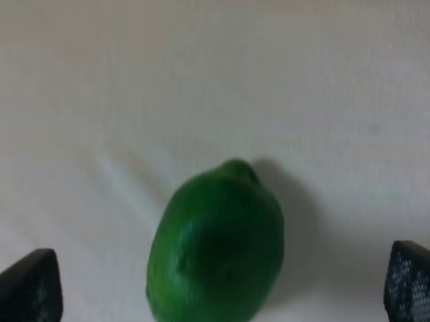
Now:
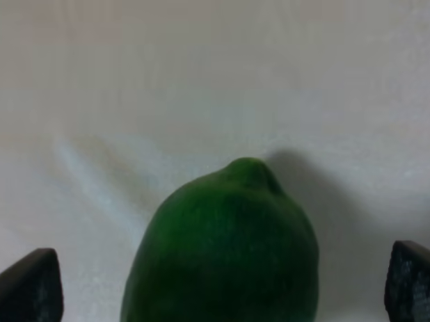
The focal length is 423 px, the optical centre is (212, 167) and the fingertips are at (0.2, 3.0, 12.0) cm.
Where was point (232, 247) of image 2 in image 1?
[227, 209]
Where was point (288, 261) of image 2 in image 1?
[265, 220]
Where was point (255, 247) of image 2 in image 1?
[242, 210]
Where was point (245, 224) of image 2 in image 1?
[235, 196]
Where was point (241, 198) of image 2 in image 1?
[232, 179]
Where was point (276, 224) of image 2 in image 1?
[256, 197]
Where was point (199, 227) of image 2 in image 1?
[205, 196]
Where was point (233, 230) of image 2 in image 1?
[227, 200]
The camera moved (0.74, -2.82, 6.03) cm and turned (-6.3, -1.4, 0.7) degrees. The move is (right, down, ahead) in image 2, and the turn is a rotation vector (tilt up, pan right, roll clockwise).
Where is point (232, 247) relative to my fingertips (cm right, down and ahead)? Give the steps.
Match in image 1: (227, 209)
Lens distortion: small
With the camera's turn undone = (227, 209) rotated by (6.3, 1.4, -0.7) degrees = (237, 162)
Parallax in y = 162 - 247 = -85 px
Pixels from centre = 162 - 167 = -5 px
Depth = (focal length * move down - pixels from centre * move ahead) / parallax = (423 * (-2.82) - (-5) * 6.03) / (-85) = (-1192.86 - (-30.15)) / (-85) = -1162.71 / (-85) = 13.7 cm
Right of the camera = (x - centre x) * depth / focal length = (232 - 212) * 13.7 / 423 = 0.6 cm
Down from the camera = (y - centre y) * depth / focal length = (247 - 167) * 13.7 / 423 = 2.6 cm
Offset = (right, down, depth) - fingertips = (0.6, 2.6, 13.7) - (0.2, 3.0, 12.0) = (0.4, -0.4, 1.7) cm
Between the fingers? no
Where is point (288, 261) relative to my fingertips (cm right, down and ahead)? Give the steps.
Match in image 1: (265, 220)
Lens distortion: small
With the camera's turn undone = (265, 220) rotated by (6.3, 1.4, -0.7) degrees = (275, 173)
Parallax in y = 173 - 261 = -88 px
Pixels from centre = 173 - 167 = 6 px
Depth = (focal length * move down - pixels from centre * move ahead) / parallax = (423 * (-2.82) - 6 * 6.03) / (-88) = (-1192.86 - 36.18) / (-88) = -1229.04 / (-88) = 14.0 cm
Right of the camera = (x - centre x) * depth / focal length = (288 - 212) * 14.0 / 423 = 2.5 cm
Down from the camera = (y - centre y) * depth / focal length = (261 - 167) * 14.0 / 423 = 3.1 cm
Offset = (right, down, depth) - fingertips = (2.5, 3.1, 14.0) - (0.2, 3.0, 12.0) = (2.3, 0.1, 2.0) cm
Between the fingers? no
